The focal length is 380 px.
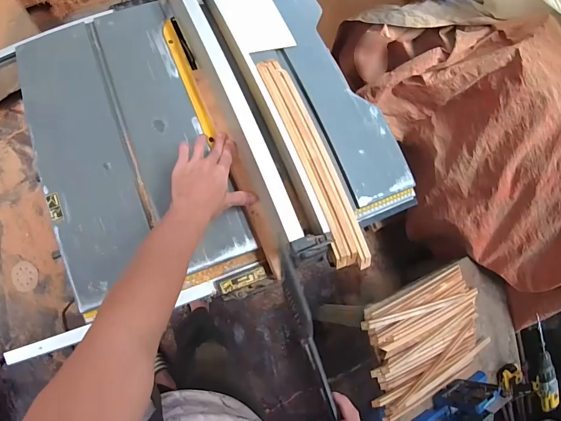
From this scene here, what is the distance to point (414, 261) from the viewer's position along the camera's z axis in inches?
74.09

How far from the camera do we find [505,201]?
3.365 ft

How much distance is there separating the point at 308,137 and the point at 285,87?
10.5cm

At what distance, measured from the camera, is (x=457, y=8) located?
935 millimetres

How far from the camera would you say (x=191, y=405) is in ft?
1.890

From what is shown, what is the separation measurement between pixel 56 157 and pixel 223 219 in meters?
0.313

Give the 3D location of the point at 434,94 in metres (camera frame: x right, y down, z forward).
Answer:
(0.481, -0.354, 1.075)

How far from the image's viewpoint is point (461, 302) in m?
1.147

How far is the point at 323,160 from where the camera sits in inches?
26.48

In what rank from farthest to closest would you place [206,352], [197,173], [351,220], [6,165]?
[6,165], [206,352], [351,220], [197,173]

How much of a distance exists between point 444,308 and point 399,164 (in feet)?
2.003

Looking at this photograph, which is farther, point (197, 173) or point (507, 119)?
point (507, 119)

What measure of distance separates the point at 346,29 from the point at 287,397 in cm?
143.9

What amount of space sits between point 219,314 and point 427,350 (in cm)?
81.1

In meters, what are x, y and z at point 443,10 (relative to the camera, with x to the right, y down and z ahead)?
(0.503, -0.588, 0.952)

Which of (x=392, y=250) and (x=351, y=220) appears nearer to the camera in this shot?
(x=351, y=220)

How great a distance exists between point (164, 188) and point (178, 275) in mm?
252

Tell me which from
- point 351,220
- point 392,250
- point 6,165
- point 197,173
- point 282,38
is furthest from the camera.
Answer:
point 392,250

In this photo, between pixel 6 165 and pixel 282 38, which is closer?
pixel 282 38

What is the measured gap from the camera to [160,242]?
1.322 feet

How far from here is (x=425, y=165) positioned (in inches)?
50.13

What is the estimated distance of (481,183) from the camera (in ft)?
3.495

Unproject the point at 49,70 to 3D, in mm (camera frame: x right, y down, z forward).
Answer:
(-433, -282, 607)
